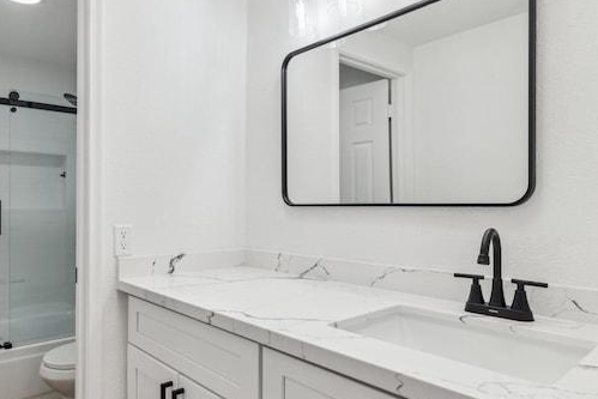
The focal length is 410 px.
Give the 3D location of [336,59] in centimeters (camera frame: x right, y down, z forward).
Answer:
(14, -55, 162)

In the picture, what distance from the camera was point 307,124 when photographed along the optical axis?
1725 millimetres

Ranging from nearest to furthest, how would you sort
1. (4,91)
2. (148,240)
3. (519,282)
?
1. (519,282)
2. (148,240)
3. (4,91)

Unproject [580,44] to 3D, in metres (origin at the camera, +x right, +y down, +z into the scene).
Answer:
(0.68, -0.38, 1.05)

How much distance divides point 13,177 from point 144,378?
2.29 m

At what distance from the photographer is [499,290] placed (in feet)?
3.54

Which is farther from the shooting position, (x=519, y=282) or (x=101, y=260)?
(x=101, y=260)

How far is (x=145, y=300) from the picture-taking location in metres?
1.40

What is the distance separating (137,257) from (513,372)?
1.30m

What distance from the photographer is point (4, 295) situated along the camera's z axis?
2.81 meters

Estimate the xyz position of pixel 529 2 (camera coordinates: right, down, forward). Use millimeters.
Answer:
(600, -515, 1126)

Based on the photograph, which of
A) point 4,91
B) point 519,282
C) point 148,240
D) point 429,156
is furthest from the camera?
point 4,91

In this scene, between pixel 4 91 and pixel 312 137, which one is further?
pixel 4 91

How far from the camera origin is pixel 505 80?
46.4 inches

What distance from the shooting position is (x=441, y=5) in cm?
131

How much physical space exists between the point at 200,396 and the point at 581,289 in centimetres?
102

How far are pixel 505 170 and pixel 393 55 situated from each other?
55 centimetres

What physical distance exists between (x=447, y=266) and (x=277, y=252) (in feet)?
2.53

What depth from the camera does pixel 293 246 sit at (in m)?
1.77

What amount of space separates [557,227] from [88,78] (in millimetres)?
1586

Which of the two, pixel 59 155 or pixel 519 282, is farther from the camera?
pixel 59 155

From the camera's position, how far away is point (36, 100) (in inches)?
116

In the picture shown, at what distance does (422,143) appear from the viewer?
53.7 inches
